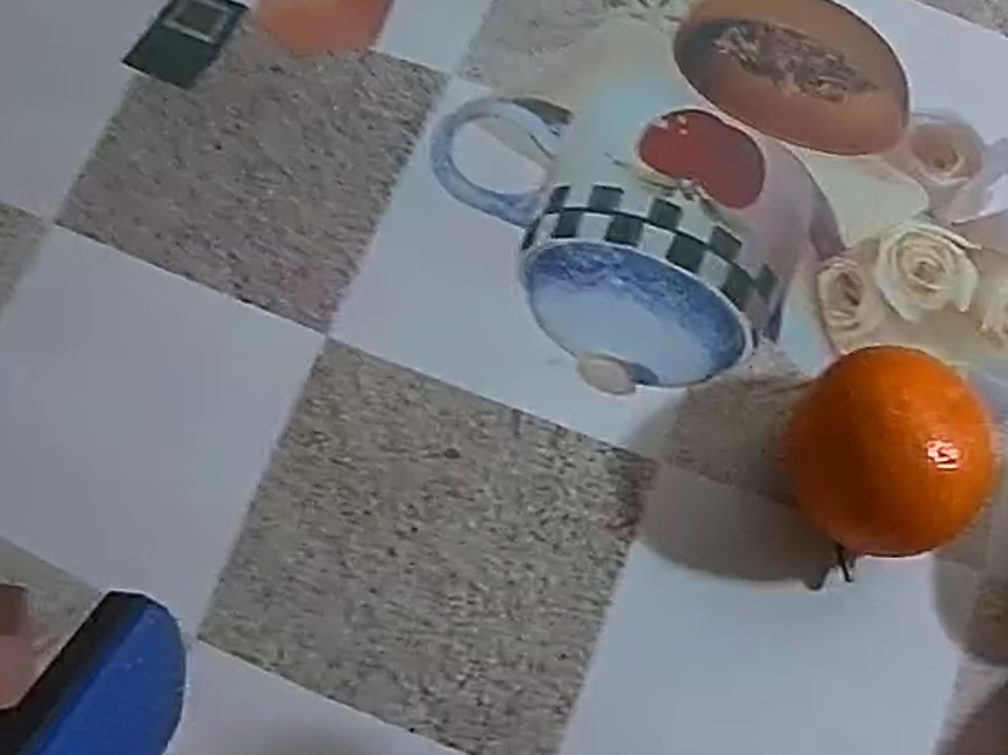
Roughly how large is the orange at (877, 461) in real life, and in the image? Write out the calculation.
Physical size ~ 3.5 cm
Endpoints: (805, 517), (970, 391)
Apparent size = sqrt((970 - 805)**2 + (517 - 391)**2) = 208 px
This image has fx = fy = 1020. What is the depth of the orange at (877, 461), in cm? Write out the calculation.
Distance from the camera = focal length * physical size / apparent size = 1020 * 3.5 / 208 = 17.2 cm
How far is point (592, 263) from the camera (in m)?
0.199
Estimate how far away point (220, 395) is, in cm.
18.3
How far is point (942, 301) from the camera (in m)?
0.202
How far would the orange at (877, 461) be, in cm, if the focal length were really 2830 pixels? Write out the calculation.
Distance from the camera = focal length * physical size / apparent size = 2830 * 3.5 / 208 = 47.6 cm
